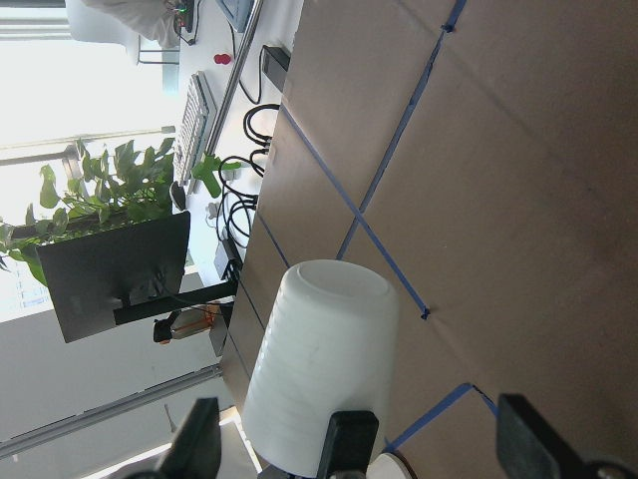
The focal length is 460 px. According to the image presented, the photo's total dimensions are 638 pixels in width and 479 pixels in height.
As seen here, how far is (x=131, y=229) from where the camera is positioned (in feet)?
3.239

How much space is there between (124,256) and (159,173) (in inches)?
74.74

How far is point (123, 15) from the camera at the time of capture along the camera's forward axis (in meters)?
1.441

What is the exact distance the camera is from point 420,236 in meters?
0.509

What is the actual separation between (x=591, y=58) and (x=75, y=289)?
3.554 ft

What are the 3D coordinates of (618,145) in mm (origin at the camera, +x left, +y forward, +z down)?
(-203, 316, -63)

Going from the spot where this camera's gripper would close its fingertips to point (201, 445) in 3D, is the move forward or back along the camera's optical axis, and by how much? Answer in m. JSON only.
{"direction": "back", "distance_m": 0.037}

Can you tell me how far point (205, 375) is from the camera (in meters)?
1.373

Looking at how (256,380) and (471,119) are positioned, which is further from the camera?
(471,119)

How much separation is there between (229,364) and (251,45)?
85.7 cm

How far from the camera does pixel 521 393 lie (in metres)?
0.438

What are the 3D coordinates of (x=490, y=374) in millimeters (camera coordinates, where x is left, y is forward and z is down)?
(-168, 467, 140)

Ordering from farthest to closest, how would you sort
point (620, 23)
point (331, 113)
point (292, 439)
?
point (331, 113), point (620, 23), point (292, 439)

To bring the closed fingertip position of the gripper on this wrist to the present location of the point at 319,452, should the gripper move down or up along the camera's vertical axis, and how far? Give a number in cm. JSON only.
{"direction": "down", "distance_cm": 4.1}

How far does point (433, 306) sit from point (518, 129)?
220 mm

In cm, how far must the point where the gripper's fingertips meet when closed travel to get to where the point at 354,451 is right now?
5.9

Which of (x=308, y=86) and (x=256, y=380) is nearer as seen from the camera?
(x=256, y=380)

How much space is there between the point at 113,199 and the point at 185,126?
1.785 metres

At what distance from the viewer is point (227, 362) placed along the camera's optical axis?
4.332ft

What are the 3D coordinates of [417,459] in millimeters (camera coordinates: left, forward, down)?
(-124, 615, 298)

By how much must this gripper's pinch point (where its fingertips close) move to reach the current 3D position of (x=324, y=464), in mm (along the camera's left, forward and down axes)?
(11, 52, 45)

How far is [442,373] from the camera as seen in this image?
1.743 feet

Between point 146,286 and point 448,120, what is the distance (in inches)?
38.45

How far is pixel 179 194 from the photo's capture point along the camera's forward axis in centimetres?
156.1

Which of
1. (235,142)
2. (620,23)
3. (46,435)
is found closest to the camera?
(620,23)

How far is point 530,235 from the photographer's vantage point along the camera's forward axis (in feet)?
1.283
